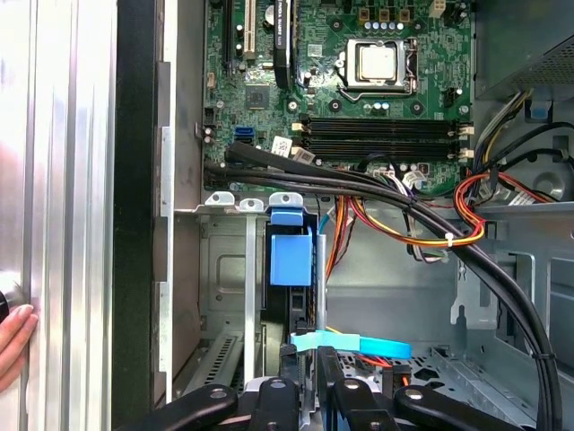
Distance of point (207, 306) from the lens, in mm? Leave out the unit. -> 335
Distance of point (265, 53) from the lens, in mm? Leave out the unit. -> 327
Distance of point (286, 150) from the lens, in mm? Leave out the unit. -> 257
